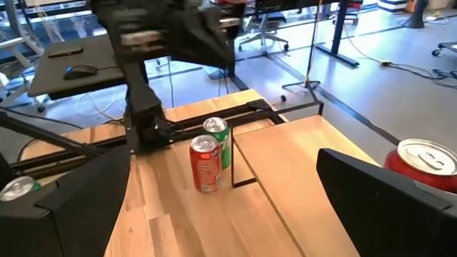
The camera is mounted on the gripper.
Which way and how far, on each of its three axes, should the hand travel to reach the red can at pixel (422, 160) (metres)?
right by 0.209, down by 0.082 and forward by 0.132
